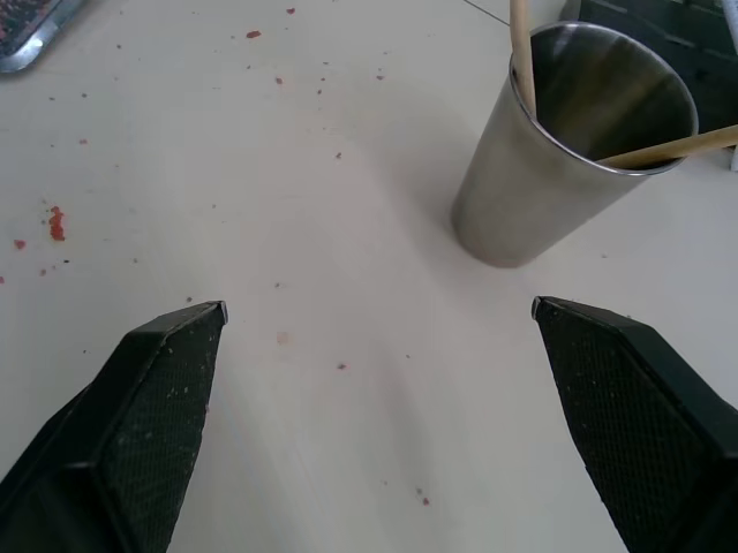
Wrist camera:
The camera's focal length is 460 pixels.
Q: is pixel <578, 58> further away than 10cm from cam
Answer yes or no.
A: yes
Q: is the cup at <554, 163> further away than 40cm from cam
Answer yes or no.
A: no
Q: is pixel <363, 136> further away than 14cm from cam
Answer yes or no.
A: yes
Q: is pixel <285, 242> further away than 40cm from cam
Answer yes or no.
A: no
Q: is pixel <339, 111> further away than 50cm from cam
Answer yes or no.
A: no
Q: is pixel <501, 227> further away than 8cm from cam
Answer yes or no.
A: yes
